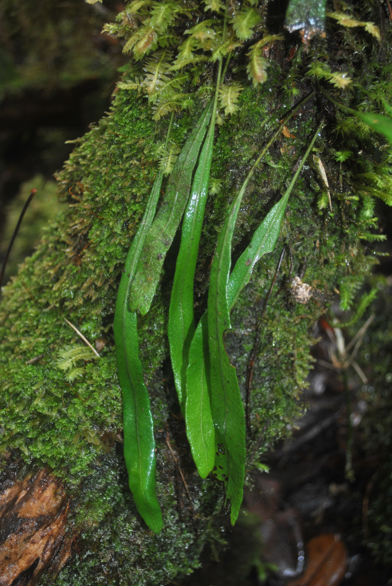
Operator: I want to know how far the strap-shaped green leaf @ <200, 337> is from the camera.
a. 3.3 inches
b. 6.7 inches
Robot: b. 6.7 inches
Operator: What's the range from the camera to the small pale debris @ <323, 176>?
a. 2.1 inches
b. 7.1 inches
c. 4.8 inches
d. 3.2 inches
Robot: b. 7.1 inches
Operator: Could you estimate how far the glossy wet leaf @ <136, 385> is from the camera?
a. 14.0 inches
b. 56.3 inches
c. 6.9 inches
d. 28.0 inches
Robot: c. 6.9 inches
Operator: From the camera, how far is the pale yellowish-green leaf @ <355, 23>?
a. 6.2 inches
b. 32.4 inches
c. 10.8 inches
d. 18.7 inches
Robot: a. 6.2 inches
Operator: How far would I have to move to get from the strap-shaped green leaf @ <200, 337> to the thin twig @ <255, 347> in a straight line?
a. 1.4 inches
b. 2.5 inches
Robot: a. 1.4 inches
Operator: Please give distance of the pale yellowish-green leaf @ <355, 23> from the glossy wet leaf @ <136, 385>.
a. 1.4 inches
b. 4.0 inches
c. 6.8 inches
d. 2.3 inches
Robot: c. 6.8 inches
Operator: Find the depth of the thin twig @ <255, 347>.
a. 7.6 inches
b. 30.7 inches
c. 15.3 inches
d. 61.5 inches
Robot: a. 7.6 inches
